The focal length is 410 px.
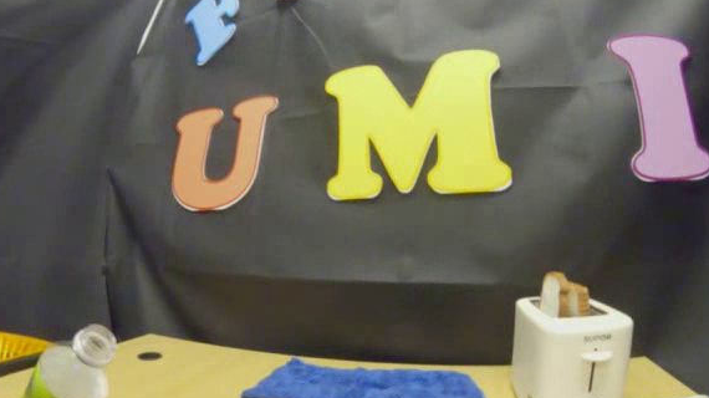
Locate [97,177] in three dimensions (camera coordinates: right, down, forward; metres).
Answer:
(-0.815, -0.105, 1.071)

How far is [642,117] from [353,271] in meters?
0.599

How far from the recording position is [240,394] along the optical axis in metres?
0.506

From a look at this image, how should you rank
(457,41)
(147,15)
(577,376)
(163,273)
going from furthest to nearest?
(147,15)
(163,273)
(457,41)
(577,376)

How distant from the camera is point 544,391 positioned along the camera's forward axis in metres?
0.373

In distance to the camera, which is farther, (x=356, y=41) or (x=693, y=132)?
(x=356, y=41)

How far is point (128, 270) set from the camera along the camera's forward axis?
99.6cm

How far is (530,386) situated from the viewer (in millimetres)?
413

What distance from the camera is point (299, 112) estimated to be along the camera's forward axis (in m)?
0.859

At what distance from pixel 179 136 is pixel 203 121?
9.3cm

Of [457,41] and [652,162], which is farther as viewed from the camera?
[457,41]

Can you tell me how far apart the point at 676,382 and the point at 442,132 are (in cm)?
62.9

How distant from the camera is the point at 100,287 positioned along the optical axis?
1003 mm

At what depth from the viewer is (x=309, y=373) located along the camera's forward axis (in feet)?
1.939

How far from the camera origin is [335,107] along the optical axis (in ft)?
2.688

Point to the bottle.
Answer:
(67, 382)

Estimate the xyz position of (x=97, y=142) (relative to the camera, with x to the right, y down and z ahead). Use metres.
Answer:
(-0.835, -0.234, 1.087)

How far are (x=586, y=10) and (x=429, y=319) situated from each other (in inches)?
29.38
